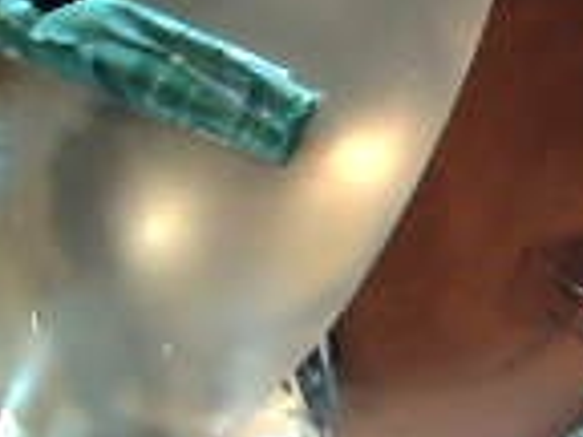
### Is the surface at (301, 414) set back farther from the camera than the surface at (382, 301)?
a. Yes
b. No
b. No

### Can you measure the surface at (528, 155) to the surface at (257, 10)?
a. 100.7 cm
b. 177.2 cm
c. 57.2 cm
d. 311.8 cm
a. 100.7 cm

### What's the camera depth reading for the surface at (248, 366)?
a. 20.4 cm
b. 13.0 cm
a. 20.4 cm

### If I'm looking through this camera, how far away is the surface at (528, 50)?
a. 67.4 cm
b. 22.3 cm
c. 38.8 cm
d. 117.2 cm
a. 67.4 cm

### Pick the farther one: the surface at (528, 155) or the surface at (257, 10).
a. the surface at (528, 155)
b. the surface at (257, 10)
a. the surface at (528, 155)

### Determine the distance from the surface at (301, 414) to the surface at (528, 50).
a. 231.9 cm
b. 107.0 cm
b. 107.0 cm

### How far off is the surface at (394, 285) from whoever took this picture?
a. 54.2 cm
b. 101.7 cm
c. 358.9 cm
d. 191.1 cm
b. 101.7 cm

